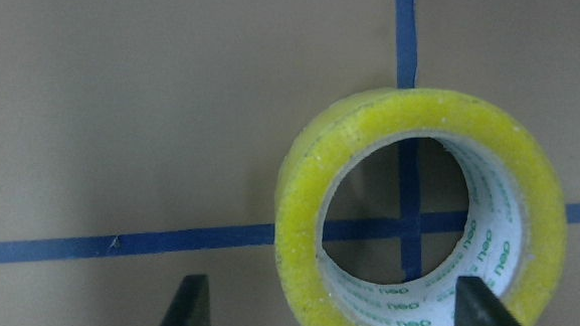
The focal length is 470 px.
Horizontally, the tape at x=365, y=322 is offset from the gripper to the right.
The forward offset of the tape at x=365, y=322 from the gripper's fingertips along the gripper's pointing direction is 1.5cm.
